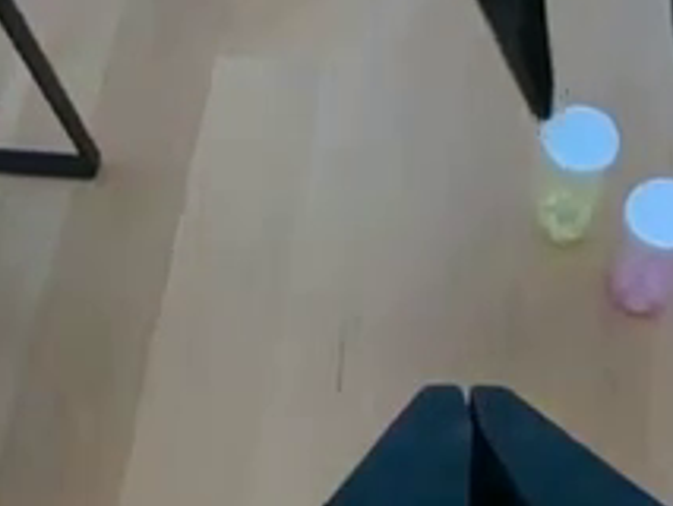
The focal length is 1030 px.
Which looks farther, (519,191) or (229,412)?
(519,191)

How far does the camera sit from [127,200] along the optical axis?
0.432m

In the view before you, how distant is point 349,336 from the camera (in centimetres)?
39.5

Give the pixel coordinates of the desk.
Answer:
[143,346]

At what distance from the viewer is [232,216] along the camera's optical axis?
42.4 cm

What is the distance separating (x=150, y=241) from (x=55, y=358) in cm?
6.0

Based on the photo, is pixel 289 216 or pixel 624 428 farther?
pixel 289 216

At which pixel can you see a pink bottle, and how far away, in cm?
(655, 245), 33.0 cm

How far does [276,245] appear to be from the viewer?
0.416 m

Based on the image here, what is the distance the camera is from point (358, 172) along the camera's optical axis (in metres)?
0.428

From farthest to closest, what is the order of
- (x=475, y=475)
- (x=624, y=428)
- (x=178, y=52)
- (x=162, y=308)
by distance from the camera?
(x=178, y=52)
(x=162, y=308)
(x=624, y=428)
(x=475, y=475)

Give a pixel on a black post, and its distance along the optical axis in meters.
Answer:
(1, 1), 0.341 meters

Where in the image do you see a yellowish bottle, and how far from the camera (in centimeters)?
(573,175), 35.3 centimeters

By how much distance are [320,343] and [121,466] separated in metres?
0.087

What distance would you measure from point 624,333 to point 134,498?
0.631 feet

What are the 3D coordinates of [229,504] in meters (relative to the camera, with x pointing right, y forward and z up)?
(-0.039, 0.371, -0.091)

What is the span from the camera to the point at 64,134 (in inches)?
17.71

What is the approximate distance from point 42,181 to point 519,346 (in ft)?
0.695

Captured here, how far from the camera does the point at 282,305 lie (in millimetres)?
404

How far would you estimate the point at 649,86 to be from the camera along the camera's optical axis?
1.424 ft

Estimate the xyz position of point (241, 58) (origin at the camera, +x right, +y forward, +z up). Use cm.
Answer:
(-4.2, 46.0, 8.7)
